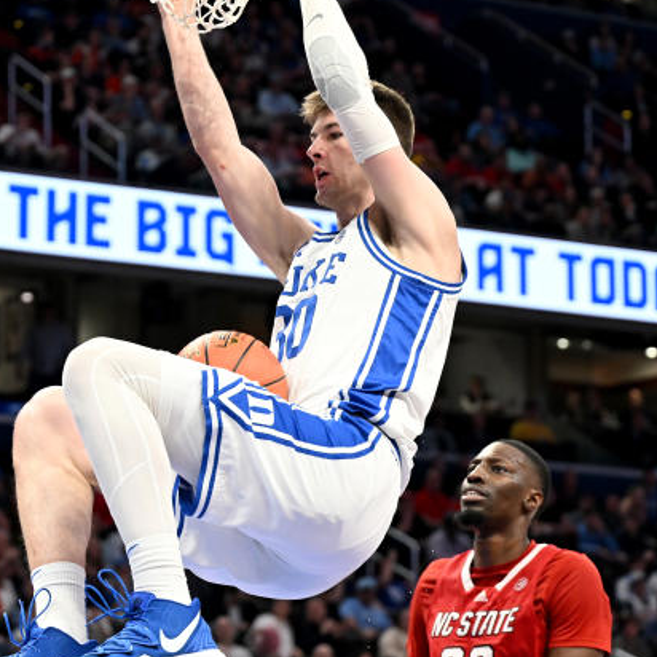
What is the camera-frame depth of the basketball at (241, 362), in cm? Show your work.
Edges: (183, 348), (288, 392)
Actual span across the view ≈ 30.6 cm
Apparent span = √((288 - 183)² + (392 - 348)²) = 114 px
Focal length ≈ 2020 px
Distance = focal length × actual span / apparent span = 2020 × 30.6 / 114 = 542.2 cm
